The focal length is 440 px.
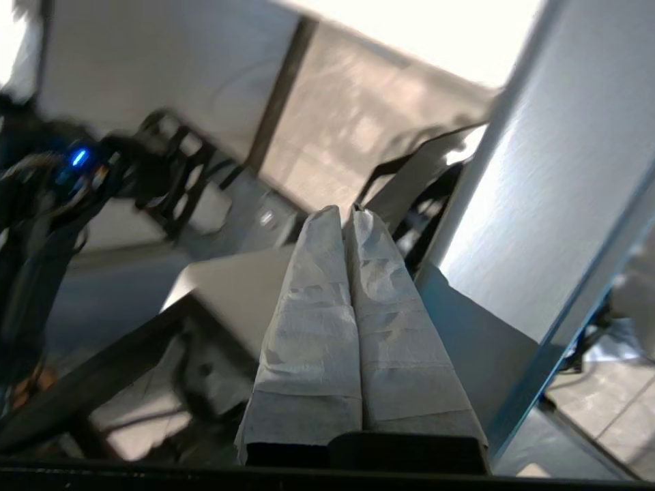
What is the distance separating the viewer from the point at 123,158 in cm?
44.1

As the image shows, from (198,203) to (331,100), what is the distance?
731 mm

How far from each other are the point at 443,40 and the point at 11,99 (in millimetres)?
392

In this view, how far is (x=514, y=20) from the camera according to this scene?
330 mm

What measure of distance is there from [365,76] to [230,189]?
72.1 cm

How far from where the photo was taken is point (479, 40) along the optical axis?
1.122 ft

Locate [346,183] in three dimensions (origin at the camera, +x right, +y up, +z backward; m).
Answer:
(0.047, 0.168, -1.184)

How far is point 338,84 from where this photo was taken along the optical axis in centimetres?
113.4

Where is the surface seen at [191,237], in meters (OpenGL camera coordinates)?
(-0.173, 0.010, -0.540)

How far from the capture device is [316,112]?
118.5 centimetres

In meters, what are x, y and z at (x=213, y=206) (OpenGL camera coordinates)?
(-0.137, 0.046, -0.512)

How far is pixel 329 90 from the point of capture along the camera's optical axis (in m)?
1.15

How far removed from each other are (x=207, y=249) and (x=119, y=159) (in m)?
0.15

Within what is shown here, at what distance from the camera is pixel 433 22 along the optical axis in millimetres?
356

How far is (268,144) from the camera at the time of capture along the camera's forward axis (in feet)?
4.23

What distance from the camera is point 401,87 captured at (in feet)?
3.45
